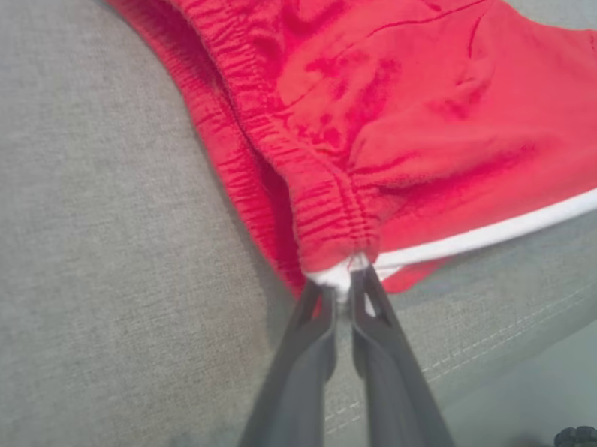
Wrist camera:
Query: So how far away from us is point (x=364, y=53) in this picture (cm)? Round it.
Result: About 19 centimetres
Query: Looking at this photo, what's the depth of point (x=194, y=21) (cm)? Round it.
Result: About 16 centimetres
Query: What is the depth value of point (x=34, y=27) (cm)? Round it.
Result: About 17 centimetres
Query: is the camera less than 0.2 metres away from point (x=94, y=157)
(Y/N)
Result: Y
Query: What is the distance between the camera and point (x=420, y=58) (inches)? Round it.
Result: About 8 inches
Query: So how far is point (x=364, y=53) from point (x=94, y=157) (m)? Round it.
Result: About 0.13 metres
